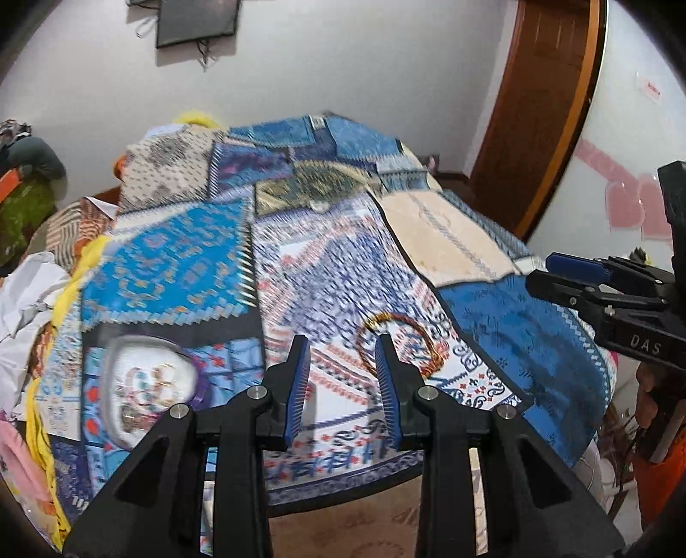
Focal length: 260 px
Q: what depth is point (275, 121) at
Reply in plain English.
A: The range from the camera to point (275, 121) is 2.4 ft.
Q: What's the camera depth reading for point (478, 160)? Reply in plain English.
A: Point (478, 160) sits 6.1 ft from the camera.
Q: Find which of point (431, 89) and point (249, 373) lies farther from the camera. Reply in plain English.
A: Comparing point (431, 89) with point (249, 373), the object at greater depth is point (431, 89).
